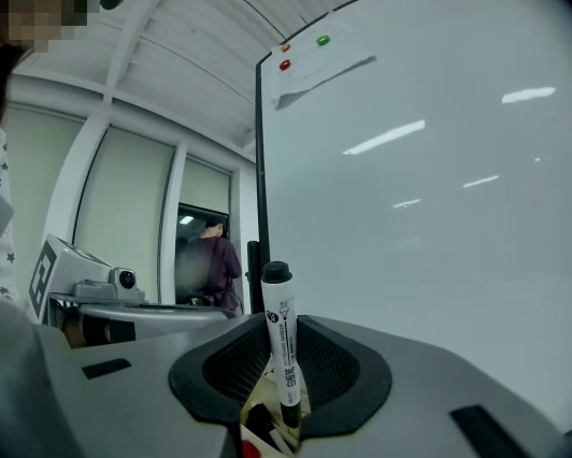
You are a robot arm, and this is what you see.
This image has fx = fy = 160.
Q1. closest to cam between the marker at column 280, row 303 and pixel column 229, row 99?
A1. The marker at column 280, row 303.

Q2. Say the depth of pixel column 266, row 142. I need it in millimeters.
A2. Approx. 281 mm.

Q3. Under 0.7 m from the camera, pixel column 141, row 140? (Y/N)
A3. N.

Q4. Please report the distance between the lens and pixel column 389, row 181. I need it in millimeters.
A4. Approx. 146 mm.

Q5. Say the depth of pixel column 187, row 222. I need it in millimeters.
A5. Approx. 1662 mm.

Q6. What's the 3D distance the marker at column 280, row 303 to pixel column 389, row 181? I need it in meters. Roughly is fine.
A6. Approx. 0.15 m.

